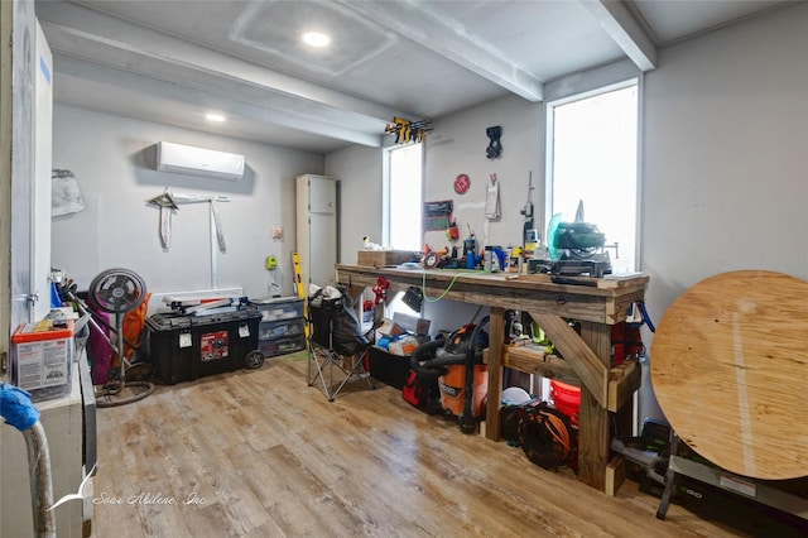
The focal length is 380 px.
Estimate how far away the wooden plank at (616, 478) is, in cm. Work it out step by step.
Opposite edges: (614, 456), (614, 496)
Physical size ≈ 21.8 cm
Size in pixels = 496 − 456 = 40 px
Distance from the camera = focal length × physical size / size in pixels = 380 × 21.8 / 40 = 207.1 cm
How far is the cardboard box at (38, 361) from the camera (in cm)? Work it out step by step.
Opposite edges: (39, 322), (39, 402)
Physical size ≈ 26.7 cm
Size in pixels = 402 − 322 = 80 px
Distance from the camera = focal length × physical size / size in pixels = 380 × 26.7 / 80 = 126.8 cm
